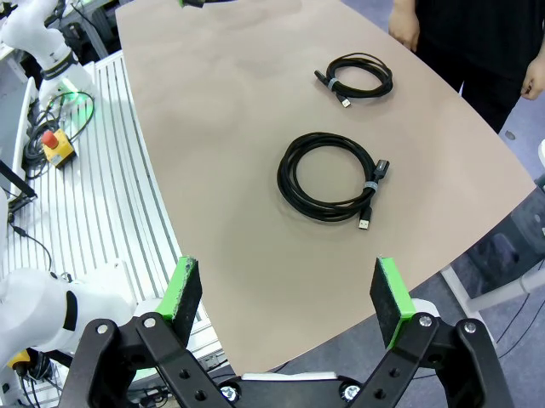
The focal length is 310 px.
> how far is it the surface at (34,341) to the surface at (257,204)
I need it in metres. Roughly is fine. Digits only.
0.37
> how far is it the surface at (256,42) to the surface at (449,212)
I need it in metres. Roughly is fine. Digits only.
0.53
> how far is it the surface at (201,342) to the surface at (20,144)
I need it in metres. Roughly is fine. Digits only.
0.82
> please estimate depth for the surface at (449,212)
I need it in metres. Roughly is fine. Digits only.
0.42
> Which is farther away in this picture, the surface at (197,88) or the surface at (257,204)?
surface at (197,88)
